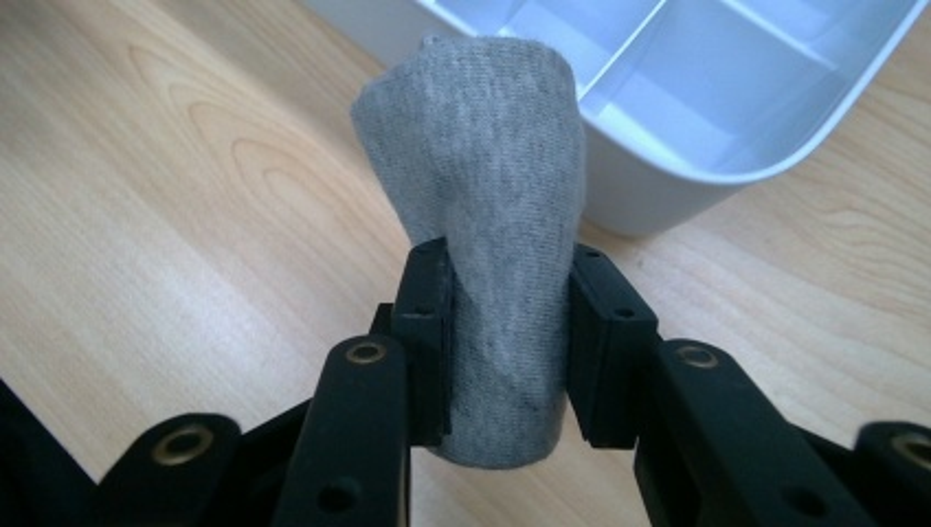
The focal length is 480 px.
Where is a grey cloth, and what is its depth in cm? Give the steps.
Position in the image: (466, 119)
Edge pixels: (448, 41), (552, 450)
Apparent span = √((552 - 448)² + (450 - 41)²) = 422 px
Actual span ≈ 7.7 cm
Depth = focal length × actual span / apparent span = 480 × 7.7 / 422 = 8.8 cm
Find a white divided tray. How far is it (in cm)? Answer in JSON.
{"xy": [723, 82], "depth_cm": 18.8}
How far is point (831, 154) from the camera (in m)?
0.21
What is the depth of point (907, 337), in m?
0.19
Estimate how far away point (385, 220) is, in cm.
20.9
